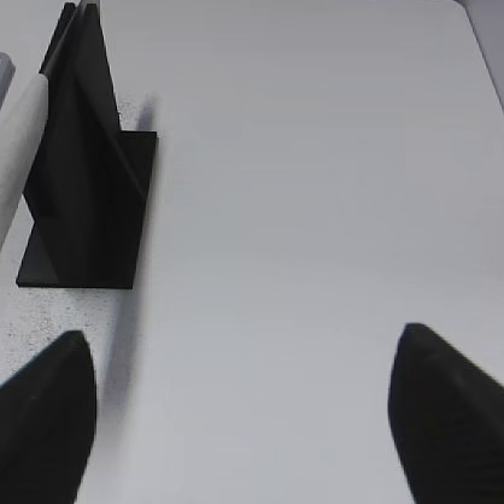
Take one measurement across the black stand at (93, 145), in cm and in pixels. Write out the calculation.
Physical size ~ 16.7 cm
Opposite edges: (72, 287), (106, 60)
Apparent size = sqrt((106 - 72)**2 + (287 - 60)**2) = 230 px
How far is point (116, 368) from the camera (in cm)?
37.3
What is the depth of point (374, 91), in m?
0.548
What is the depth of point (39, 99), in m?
0.318
